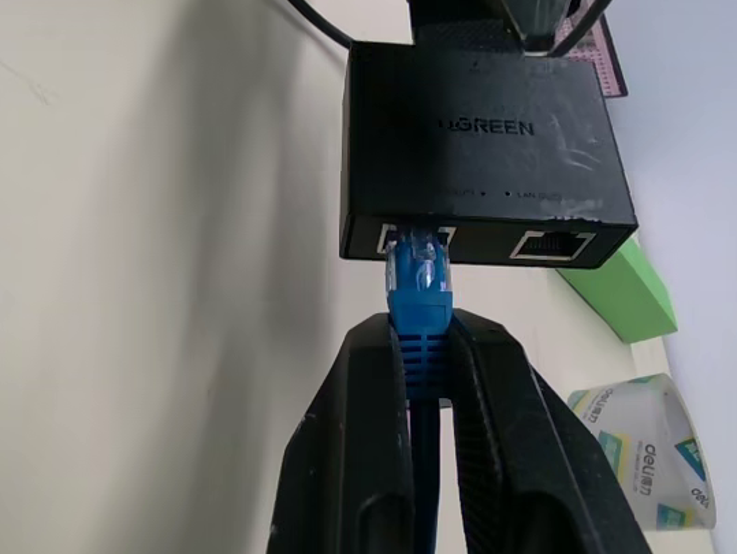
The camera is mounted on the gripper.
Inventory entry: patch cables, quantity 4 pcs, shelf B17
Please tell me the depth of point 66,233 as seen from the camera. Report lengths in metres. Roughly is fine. 0.13 metres
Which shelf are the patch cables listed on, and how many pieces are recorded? Shelf B17, 4 pcs
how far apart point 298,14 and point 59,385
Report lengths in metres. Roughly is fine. 0.20 metres
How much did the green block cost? The photo can't tell me that.
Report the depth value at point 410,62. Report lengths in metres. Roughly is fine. 0.12 metres
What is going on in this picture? A black gripper is holding a blue network cable plug at a port of a black UGREEN box.
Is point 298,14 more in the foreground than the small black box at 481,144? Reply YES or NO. NO
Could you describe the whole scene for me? A black box labelled UGREEN sits on a pale surface, with a black gripper holding a blue cable plug at one of its ports. Another port beside it is empty. To the right are a green block and a roll with deli branding.
